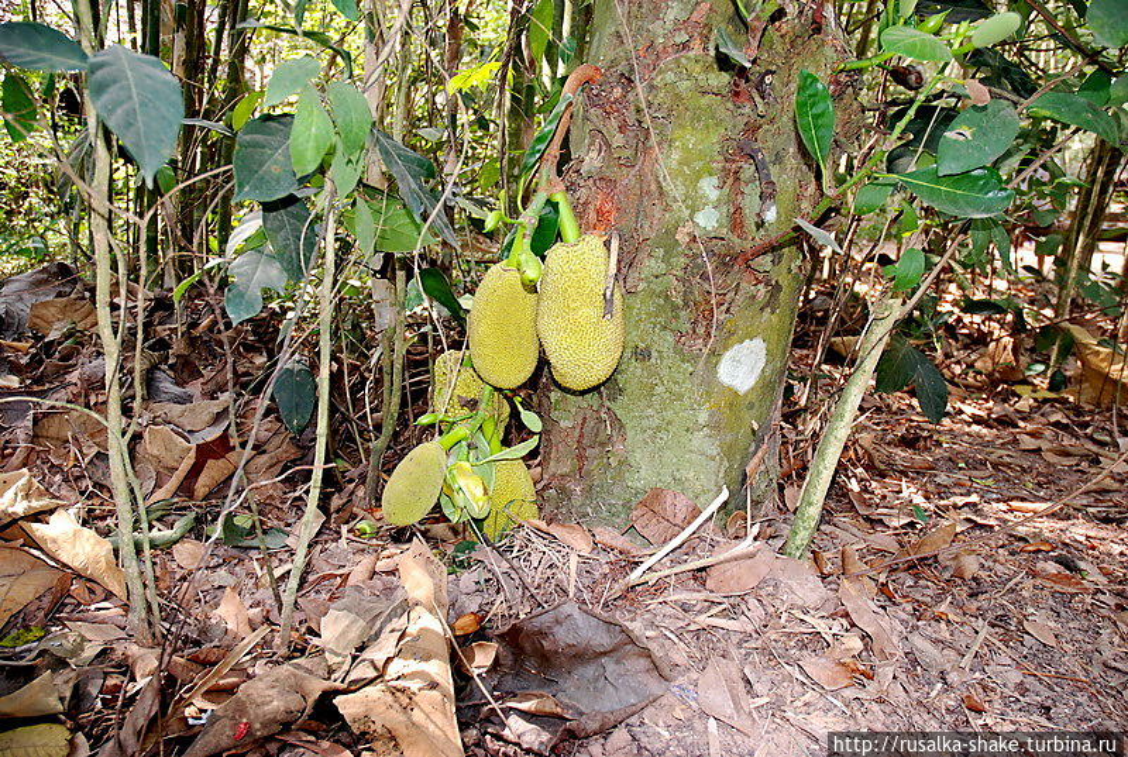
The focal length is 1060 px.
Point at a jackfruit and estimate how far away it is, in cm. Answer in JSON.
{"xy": [580, 315], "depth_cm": 159.6}
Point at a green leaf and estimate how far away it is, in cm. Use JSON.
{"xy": [138, 105], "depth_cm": 116.6}
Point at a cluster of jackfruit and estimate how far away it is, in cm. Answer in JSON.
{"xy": [549, 320], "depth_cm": 161.4}
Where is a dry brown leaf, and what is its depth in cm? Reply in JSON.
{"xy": [79, 550], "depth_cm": 161.4}
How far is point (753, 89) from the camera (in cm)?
164.4
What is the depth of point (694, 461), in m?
1.758
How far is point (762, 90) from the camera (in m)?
1.650
